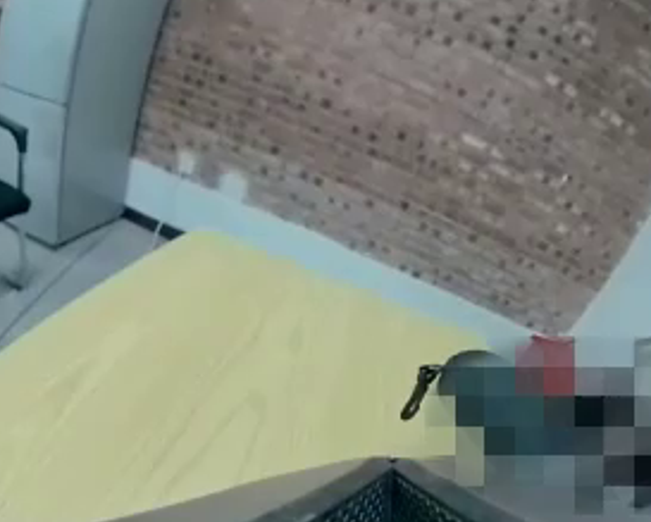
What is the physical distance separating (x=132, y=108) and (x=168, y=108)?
176 mm

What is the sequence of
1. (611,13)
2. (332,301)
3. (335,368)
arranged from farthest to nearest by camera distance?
1. (611,13)
2. (332,301)
3. (335,368)

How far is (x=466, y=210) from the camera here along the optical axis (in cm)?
160.9

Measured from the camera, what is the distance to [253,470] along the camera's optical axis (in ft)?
0.95

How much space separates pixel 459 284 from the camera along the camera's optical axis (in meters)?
1.75

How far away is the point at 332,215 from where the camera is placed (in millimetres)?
1767

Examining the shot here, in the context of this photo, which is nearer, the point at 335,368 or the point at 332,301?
the point at 335,368

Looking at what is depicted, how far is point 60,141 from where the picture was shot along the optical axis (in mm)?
1307

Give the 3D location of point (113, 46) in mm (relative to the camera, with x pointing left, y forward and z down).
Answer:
(909, 1335, -895)

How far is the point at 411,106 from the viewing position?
1.50m

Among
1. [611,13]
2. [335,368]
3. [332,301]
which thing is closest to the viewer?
[335,368]

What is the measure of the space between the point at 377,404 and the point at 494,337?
1.67m

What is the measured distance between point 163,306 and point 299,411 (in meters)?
0.22

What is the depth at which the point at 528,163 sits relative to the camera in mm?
1459

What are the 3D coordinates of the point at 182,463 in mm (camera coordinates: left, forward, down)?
(125, 274, 167)

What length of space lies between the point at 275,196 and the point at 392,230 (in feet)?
1.97

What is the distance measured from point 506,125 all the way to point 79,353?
1.67 m

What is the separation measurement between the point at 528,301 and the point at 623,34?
1.39m

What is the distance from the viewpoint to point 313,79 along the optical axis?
5.103 ft

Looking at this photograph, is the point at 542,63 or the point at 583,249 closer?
the point at 542,63

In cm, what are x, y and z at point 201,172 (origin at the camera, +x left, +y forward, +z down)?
(64.1, 183.5, -45.3)

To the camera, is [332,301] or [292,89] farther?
[292,89]

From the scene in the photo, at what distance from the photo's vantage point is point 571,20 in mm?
1185
